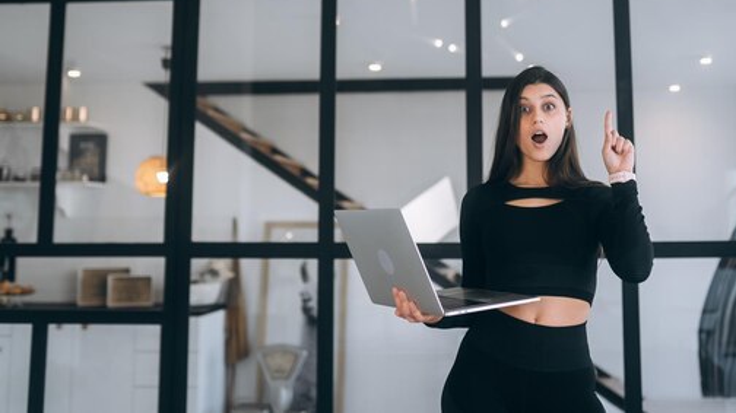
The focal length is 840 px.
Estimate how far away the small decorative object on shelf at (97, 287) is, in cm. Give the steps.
Opposite edges: (77, 272), (129, 272)
Actual size ~ 20.8 cm
Size in the image = 129 - 77 = 52 px
Depth = focal length * actual size / size in the image = 840 * 20.8 / 52 = 336.0 cm
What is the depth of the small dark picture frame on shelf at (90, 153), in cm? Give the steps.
Opposite edges: (90, 130), (90, 181)
Actual size ~ 20.6 cm
Size in the image = 181 - 130 = 51 px
Depth = focal length * actual size / size in the image = 840 * 20.6 / 51 = 339.3 cm
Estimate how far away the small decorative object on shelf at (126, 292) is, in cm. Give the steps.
Opposite edges: (106, 290), (153, 290)
Actual size ~ 18.3 cm
Size in the image = 153 - 106 = 47 px
Depth = focal length * actual size / size in the image = 840 * 18.3 / 47 = 327.1 cm
